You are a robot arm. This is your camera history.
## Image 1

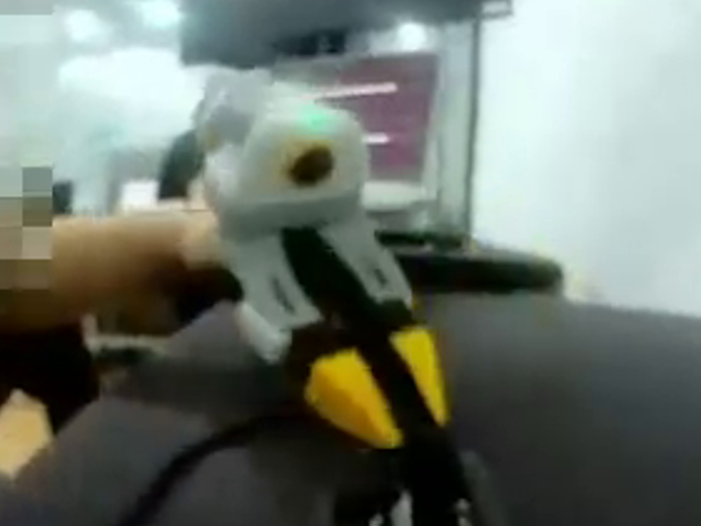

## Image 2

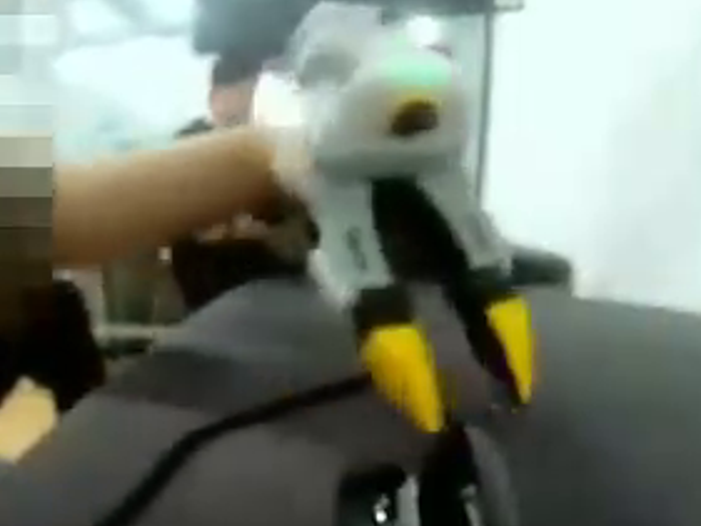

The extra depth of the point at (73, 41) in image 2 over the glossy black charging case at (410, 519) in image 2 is 247.4 centimeters.
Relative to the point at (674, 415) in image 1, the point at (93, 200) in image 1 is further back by 233.5 centimeters.
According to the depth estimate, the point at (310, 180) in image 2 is 26.2 centimeters from the camera.
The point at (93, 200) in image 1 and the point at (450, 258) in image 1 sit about 207.4 centimeters from each other.
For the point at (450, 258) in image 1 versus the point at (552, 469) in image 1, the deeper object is the point at (450, 258) in image 1.
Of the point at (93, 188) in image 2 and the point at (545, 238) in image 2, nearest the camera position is the point at (93, 188) in image 2.
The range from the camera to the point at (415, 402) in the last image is 21.5 centimeters.
